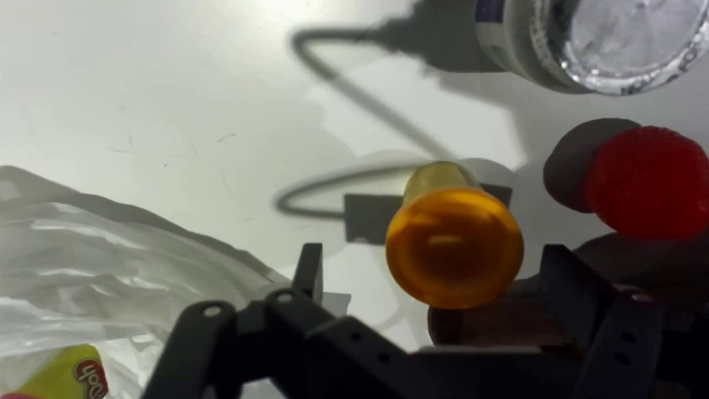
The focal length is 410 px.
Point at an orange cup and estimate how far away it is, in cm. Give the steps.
Pixel: (455, 249)
Opposite edges: (404, 290), (493, 196)
Span in the image = sqrt((493 - 404)^2 + (290 - 196)^2) = 129 px
Real span ≈ 5.1 cm
Distance from the camera = focal length * real span / span in the image = 410 * 5.1 / 129 = 16.2 cm
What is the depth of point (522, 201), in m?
0.201
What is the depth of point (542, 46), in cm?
9.9
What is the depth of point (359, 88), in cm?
18.6
